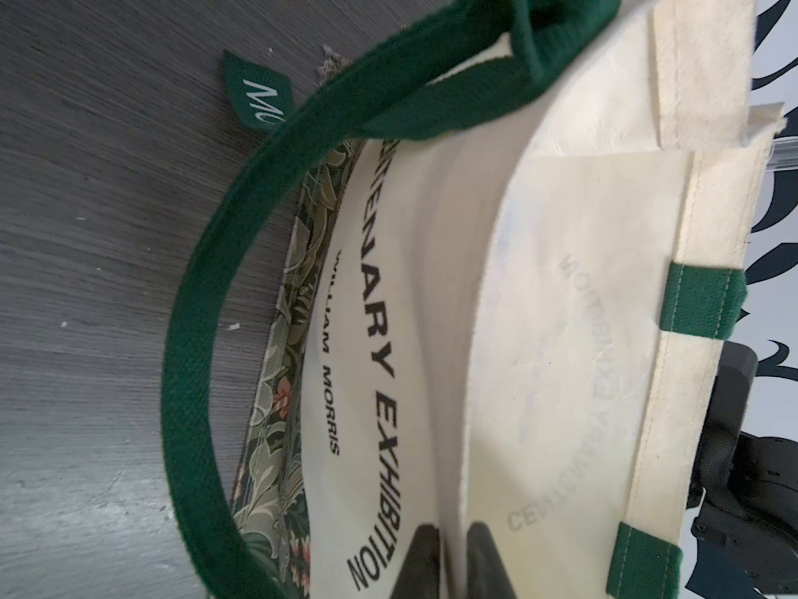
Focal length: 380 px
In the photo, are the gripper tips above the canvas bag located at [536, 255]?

no

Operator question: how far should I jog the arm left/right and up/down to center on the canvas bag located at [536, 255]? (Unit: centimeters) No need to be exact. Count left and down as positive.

[-7, -1]

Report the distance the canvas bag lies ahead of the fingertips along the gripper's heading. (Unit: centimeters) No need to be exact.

19

